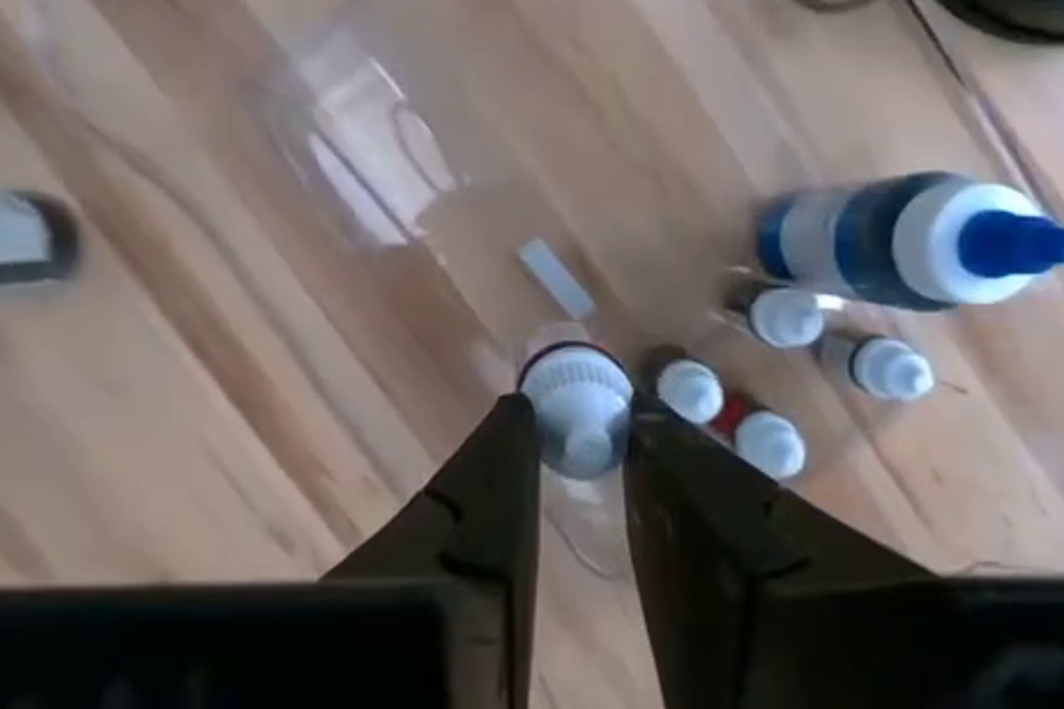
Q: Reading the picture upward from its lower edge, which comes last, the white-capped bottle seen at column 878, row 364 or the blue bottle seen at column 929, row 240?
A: the blue bottle
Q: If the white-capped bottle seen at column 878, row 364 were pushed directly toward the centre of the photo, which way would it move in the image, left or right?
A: left
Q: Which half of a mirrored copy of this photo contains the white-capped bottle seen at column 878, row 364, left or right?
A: left
